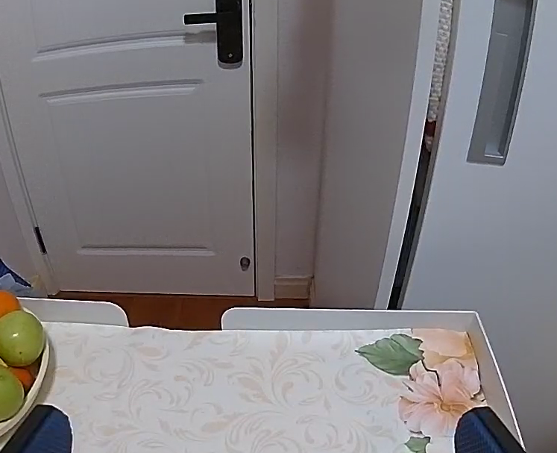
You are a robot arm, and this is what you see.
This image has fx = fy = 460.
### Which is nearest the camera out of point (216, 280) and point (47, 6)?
point (47, 6)

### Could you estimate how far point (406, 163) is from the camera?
44.0 centimeters

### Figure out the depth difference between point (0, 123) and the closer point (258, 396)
78.8 centimeters

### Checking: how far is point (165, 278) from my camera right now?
154.6 centimeters

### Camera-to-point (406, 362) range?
43.6 centimeters

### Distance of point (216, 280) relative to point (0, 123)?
89.3 centimeters

